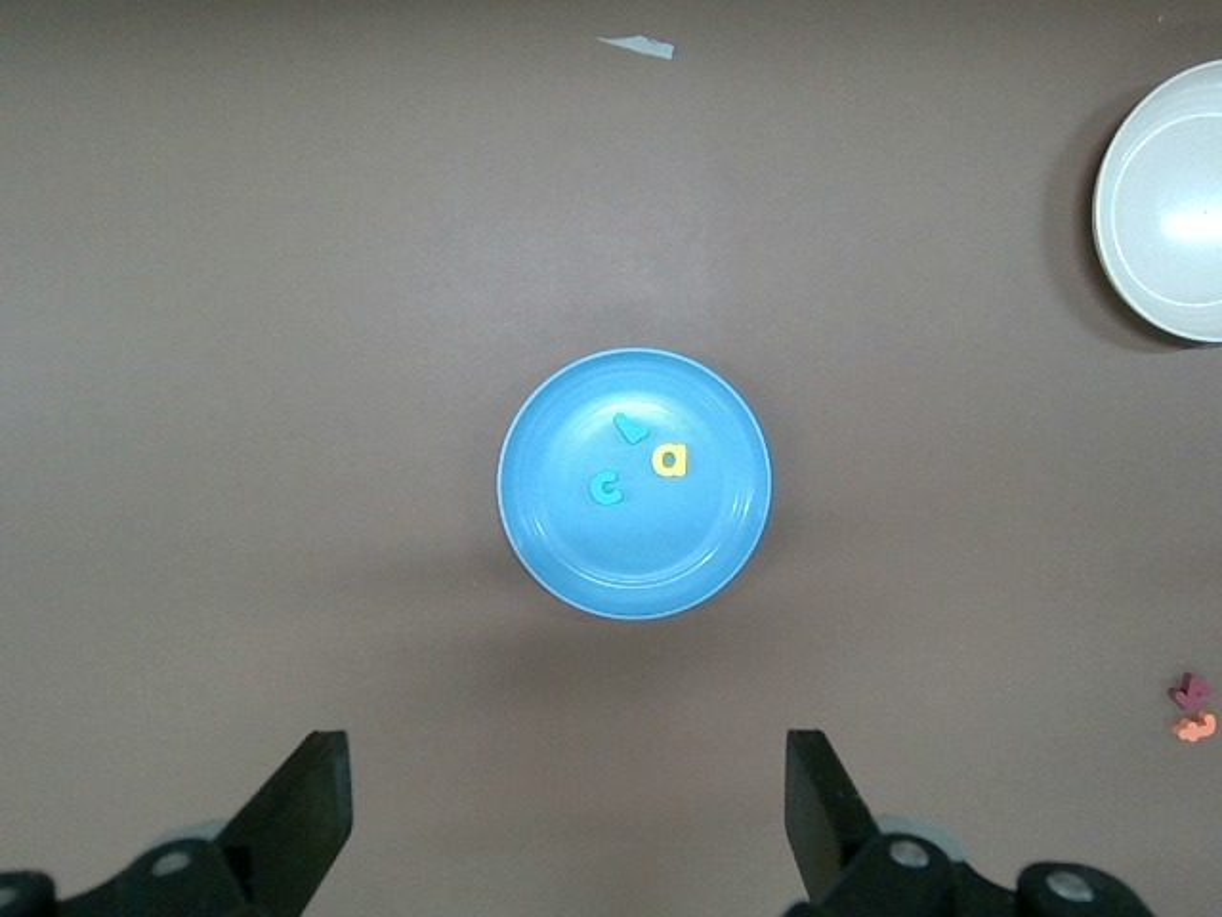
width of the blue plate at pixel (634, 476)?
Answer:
roughly 0.198 m
